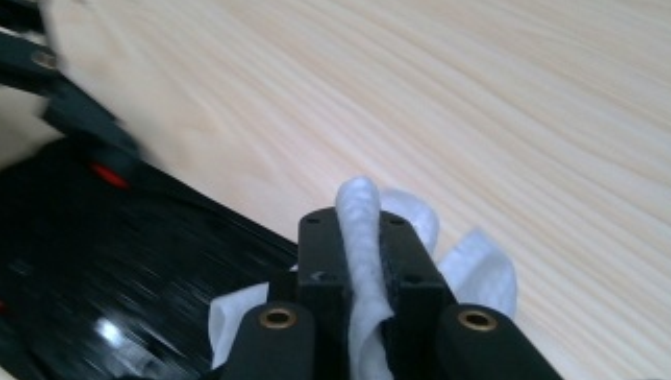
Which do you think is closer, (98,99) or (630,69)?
(98,99)

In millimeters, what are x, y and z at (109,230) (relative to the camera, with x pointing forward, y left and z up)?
(133, 69, -12)

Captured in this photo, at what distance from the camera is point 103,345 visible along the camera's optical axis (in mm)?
114

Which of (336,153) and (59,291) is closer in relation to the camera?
(59,291)

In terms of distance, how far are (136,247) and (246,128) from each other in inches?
3.35

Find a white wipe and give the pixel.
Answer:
(365, 266)

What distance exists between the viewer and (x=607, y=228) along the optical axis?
174 mm

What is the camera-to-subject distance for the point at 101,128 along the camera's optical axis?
15.5 centimetres

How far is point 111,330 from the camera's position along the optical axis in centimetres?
11.6

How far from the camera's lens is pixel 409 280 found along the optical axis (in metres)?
0.078

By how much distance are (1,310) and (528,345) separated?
13.2cm

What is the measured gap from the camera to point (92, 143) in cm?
15.0

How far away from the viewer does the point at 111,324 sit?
0.384ft

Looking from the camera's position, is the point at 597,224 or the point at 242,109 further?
the point at 242,109

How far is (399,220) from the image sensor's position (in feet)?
0.340

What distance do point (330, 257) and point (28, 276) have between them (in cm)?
9.7

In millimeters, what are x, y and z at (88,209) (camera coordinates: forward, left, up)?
(136, 77, -6)
